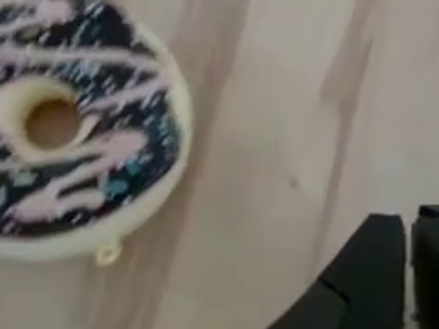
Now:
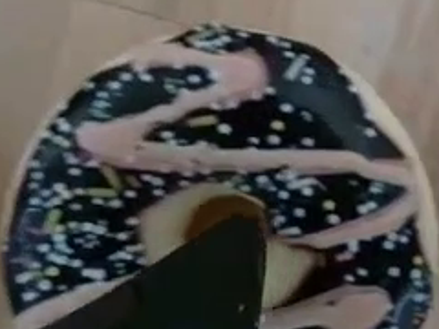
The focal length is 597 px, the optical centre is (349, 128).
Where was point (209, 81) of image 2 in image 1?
[35, 12]
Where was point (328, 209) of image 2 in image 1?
[106, 85]
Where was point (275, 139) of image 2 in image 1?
[74, 44]
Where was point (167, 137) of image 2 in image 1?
[7, 43]
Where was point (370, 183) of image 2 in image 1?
[133, 70]
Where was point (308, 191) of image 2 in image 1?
[94, 74]
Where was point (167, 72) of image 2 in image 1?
[11, 8]
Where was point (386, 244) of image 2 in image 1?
[143, 105]
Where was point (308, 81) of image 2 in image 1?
[97, 13]
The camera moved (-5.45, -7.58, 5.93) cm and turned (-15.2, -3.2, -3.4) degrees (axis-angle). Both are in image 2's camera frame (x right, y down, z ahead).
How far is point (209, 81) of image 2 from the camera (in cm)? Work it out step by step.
Match in image 1: (35, 12)
Lens distortion: small
Corrected for the turn = (35, 12) rotated by (15.2, 3.2, 3.4) degrees = (61, -179)
Disparity in y = -179 - 81 = -260 px
Pixels from centre = -179 - 128 = -307 px
Depth = (focal length * move down - pixels from centre * move ahead) / disparity = (597 * (-7.58) - (-307) * 5.93) / (-260) = (-4525.26 - (-1820.51)) / (-260) = -2704.75 / (-260) = 10.4 cm
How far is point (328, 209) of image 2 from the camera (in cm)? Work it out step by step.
Match in image 1: (106, 85)
Lens distortion: small
Corrected for the turn = (106, 85) rotated by (15.2, 3.2, 3.4) degrees = (139, -93)
Disparity in y = -93 - 209 = -302 px
Pixels from centre = -93 - 128 = -221 px
Depth = (focal length * move down - pixels from centre * move ahead) / disparity = (597 * (-7.58) - (-221) * 5.93) / (-302) = (-4525.26 - (-1310.53)) / (-302) = -3214.73 / (-302) = 10.6 cm
